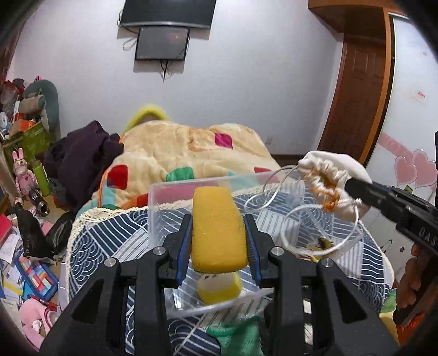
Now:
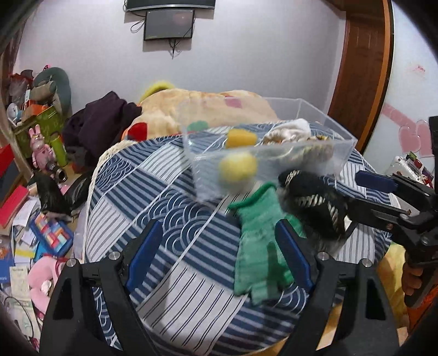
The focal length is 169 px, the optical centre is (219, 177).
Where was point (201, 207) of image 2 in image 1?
[181, 324]
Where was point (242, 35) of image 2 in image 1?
[238, 58]
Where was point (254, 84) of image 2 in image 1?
[247, 111]
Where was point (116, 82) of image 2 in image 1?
[105, 102]
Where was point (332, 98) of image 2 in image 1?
[326, 123]
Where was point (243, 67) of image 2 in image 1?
[237, 93]
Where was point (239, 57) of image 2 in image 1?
[234, 82]
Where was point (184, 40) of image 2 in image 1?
[176, 62]
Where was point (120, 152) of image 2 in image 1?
[91, 230]
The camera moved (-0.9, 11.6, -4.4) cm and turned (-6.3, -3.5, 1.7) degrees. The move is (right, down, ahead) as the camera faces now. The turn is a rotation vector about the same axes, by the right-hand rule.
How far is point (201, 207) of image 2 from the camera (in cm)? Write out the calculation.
Same point in image 1: (181, 324)
Lens distortion: too large to triangulate
Depth by eye ≈ 19.7 cm
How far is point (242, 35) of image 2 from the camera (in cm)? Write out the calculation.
Same point in image 1: (238, 58)
Lens distortion: too large to triangulate
Depth by eye ≈ 113.0 cm
